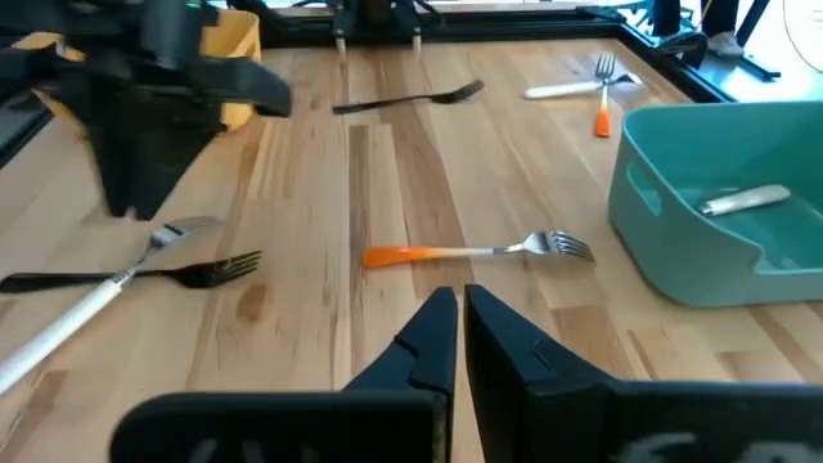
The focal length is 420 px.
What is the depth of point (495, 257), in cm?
31.3
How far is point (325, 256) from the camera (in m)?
0.31
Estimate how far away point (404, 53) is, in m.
0.58
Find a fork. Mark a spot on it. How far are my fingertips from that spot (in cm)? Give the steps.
Where the fingertips would meet: at (459, 304), depth ≈ 10.9 cm
Fork: at (544, 243), depth ≈ 31.0 cm
Forward = object depth - fingertip depth = 31.0 - 10.9 = 20.1 cm
Right of the fingertips ≈ 8.3 cm
Down from the fingertips ≈ -1.0 cm
Straight-line distance = √(forward² + right² + down²) = √(20.1² + 8.3² + (-1.0)²) = 21.8 cm
